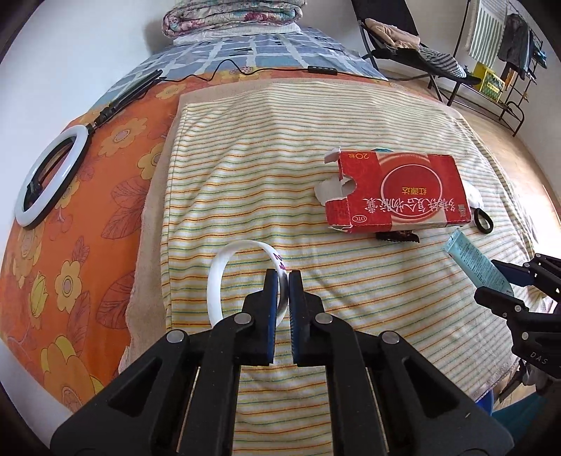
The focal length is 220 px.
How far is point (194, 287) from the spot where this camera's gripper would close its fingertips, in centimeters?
6.8

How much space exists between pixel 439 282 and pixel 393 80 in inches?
67.84

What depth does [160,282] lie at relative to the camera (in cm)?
15.1

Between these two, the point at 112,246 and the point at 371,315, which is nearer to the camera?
the point at 371,315

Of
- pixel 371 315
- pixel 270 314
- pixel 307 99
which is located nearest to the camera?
pixel 270 314

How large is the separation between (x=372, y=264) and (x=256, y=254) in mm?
94

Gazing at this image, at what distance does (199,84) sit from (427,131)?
0.440 m

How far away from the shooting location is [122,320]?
0.141 meters

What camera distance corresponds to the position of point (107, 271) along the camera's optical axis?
0.163 metres

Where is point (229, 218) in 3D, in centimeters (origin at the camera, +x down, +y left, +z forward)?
(-0.3, 4.4, 18.2)

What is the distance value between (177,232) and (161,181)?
0.075 meters

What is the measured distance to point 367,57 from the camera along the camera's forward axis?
90.4cm

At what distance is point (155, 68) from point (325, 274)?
0.880 m

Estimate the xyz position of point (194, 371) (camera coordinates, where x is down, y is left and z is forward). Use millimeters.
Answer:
(55, 32, 61)

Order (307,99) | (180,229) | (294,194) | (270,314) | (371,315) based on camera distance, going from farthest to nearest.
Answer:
(307,99) > (294,194) > (180,229) > (371,315) > (270,314)

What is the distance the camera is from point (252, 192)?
196mm

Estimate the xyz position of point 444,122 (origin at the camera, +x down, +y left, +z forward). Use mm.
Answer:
(-201, -331, 310)

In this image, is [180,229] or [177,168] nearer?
[180,229]

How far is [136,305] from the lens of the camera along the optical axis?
137 mm

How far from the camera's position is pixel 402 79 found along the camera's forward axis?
1.256 metres

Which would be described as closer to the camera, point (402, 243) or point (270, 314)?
point (270, 314)

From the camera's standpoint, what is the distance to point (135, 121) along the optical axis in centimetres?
30.1

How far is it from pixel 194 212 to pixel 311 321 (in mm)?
147

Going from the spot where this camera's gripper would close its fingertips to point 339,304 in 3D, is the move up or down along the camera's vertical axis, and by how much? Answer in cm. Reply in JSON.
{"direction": "down", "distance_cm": 2.7}

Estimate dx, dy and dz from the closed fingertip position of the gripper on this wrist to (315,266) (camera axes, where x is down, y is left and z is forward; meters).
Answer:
(-0.001, -0.027, 0.032)

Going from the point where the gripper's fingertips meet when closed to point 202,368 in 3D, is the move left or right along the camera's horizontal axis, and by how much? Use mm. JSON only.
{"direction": "left", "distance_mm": 24}

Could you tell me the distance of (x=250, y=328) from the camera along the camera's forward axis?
7.5cm
